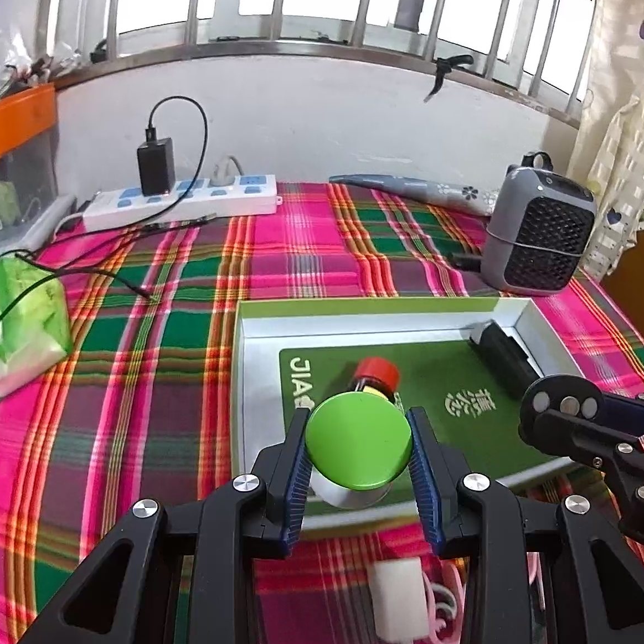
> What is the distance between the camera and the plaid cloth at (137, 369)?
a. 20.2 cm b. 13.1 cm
a. 20.2 cm
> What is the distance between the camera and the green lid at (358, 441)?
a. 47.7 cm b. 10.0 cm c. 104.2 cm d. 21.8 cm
b. 10.0 cm
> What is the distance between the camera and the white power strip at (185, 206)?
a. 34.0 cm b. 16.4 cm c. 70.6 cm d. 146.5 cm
a. 34.0 cm
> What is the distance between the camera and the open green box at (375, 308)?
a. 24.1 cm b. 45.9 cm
a. 24.1 cm
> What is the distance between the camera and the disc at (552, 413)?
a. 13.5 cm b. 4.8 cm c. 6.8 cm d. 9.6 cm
a. 13.5 cm
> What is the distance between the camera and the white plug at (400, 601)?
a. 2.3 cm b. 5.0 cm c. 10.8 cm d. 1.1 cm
c. 10.8 cm
